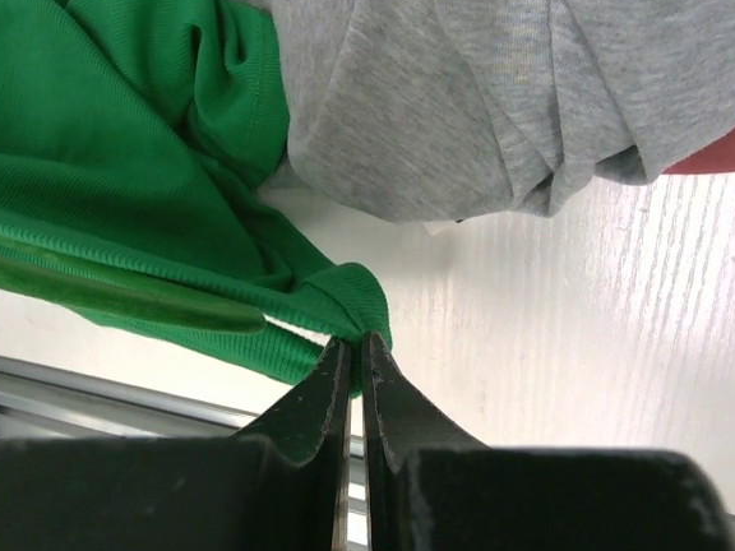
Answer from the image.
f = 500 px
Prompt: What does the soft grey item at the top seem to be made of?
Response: Knitted fabric

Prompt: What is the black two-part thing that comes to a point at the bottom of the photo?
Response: A robot gripper

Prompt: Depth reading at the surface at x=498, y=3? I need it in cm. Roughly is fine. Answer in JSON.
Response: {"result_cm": 14}

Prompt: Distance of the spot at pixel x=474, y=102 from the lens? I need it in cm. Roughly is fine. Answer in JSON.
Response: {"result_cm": 17}

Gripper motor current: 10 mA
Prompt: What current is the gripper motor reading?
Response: 10 mA

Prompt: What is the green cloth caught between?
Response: The green cloth is caught between the tips of the black gripper.

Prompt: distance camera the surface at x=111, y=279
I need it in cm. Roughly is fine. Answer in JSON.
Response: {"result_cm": 15}

